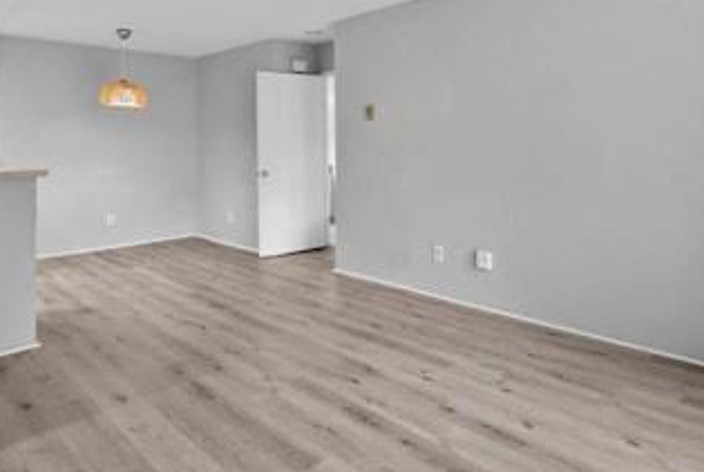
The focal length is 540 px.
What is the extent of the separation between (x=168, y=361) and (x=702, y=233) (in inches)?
124

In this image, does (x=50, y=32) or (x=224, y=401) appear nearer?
(x=224, y=401)

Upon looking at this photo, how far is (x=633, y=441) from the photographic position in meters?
2.52

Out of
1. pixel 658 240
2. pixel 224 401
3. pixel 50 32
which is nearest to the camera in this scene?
pixel 224 401

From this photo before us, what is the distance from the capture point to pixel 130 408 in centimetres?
276

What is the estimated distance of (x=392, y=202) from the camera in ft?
15.7

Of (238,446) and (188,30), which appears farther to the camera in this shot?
(188,30)

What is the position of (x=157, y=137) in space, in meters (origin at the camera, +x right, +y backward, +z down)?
(-2.56, -6.85, -1.33)

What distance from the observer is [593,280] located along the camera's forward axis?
3.65 metres

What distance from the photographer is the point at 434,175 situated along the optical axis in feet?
14.5

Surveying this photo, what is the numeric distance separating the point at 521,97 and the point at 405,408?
7.47 ft

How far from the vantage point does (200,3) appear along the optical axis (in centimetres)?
435

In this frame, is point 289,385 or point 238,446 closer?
point 238,446

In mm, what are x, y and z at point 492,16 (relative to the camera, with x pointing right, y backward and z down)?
(1038, -3854, -1650)

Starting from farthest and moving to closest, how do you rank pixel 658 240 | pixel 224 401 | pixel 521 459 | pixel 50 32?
pixel 50 32, pixel 658 240, pixel 224 401, pixel 521 459

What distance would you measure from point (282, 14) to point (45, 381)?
349 centimetres

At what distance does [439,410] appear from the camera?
9.08ft

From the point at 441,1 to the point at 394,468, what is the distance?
3.39m

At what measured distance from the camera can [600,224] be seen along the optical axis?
3558 mm

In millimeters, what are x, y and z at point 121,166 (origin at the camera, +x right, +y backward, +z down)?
(-2892, -6574, -909)

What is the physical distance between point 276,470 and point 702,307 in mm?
2518

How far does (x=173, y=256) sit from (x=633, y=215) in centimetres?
473

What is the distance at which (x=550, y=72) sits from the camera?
3.61 m
